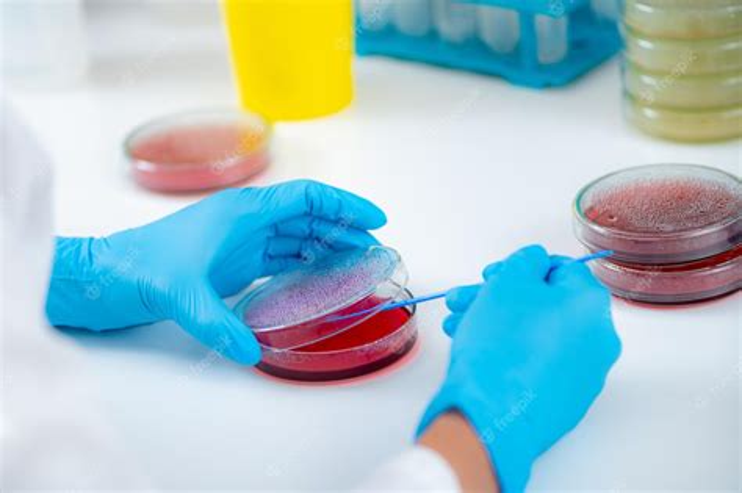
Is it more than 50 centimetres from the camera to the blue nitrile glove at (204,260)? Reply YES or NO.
YES
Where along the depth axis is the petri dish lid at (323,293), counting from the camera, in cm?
89.4 centimetres
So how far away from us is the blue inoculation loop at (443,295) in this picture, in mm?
873 millimetres
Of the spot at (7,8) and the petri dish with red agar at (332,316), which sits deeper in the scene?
The spot at (7,8)
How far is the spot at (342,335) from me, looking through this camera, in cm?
88.2 centimetres
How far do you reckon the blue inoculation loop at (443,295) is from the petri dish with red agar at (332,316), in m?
0.061 metres
